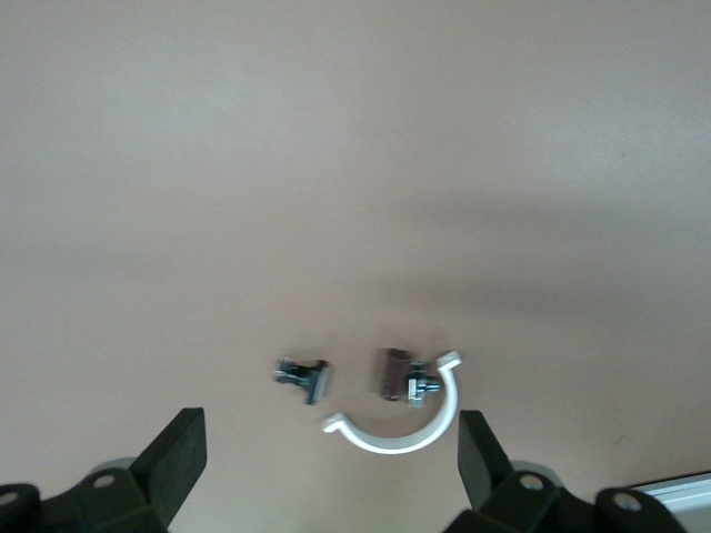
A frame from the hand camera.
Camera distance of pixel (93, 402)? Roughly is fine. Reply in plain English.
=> From the lens, pixel (93, 402) is about 58 cm away.
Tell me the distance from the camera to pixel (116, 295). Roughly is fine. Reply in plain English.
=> From the look of it, pixel (116, 295) is 54 cm from the camera.
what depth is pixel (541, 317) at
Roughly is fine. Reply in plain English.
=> Along the camera's viewing axis, pixel (541, 317) is 54 cm out.
